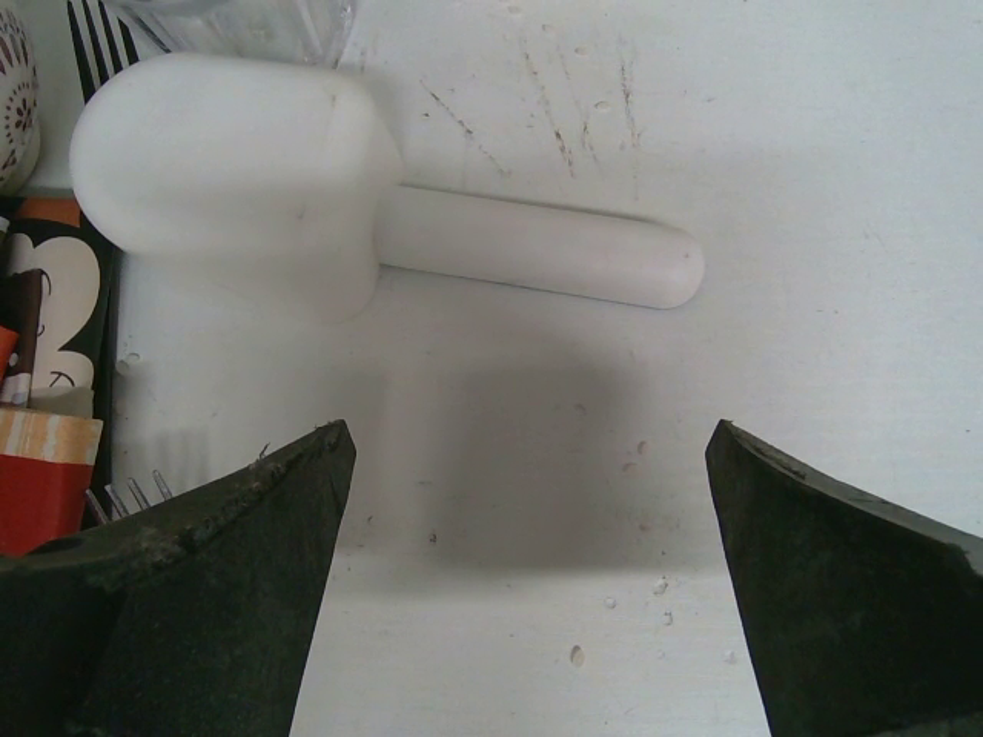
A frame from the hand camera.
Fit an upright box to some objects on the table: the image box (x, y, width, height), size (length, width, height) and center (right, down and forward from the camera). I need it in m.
- white rubber spatula: [71, 54, 632, 267]; [0.177, 0.061, 0.043]; [-0.027, -0.045, 0.177] m

